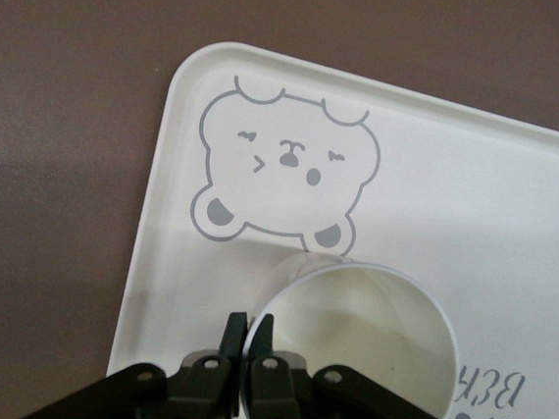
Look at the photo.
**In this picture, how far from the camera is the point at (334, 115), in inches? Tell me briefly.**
It's roughly 8.5 inches from the lens.

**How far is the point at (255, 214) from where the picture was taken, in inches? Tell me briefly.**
The point at (255, 214) sits about 8.3 inches away.

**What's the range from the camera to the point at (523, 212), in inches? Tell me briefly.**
9.3 inches from the camera.

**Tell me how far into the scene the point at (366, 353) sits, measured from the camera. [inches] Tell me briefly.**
I'd say 7.8 inches.

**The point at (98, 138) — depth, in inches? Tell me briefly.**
Roughly 7.9 inches.

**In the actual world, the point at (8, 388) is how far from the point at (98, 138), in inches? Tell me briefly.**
Close to 5.5 inches.

